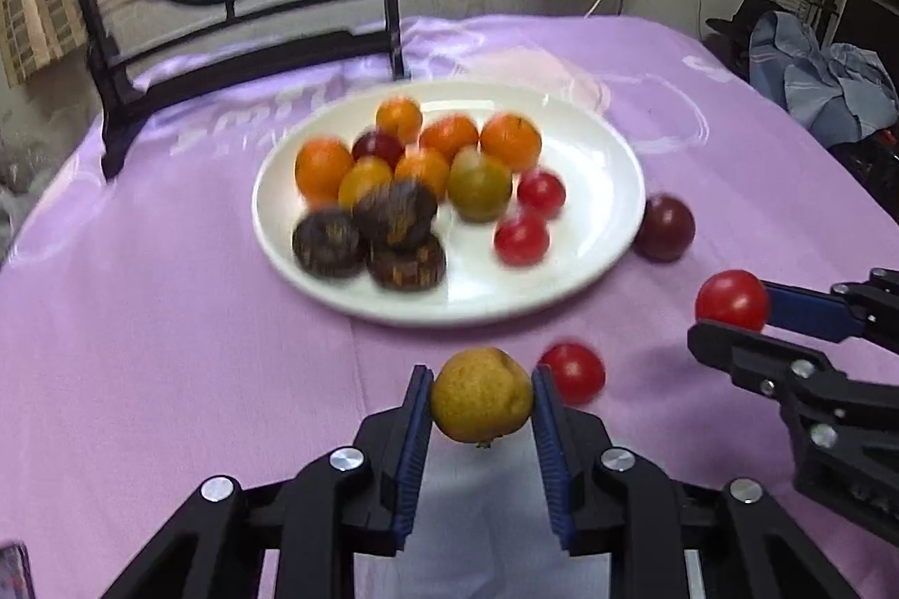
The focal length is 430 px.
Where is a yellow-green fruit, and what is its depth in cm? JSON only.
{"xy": [482, 404], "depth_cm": 10.2}
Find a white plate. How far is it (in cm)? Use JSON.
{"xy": [597, 164], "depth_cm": 29.7}
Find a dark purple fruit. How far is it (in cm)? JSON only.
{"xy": [663, 228], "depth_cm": 23.9}
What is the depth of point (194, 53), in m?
0.811
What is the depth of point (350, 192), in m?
0.238
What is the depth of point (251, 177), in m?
0.302
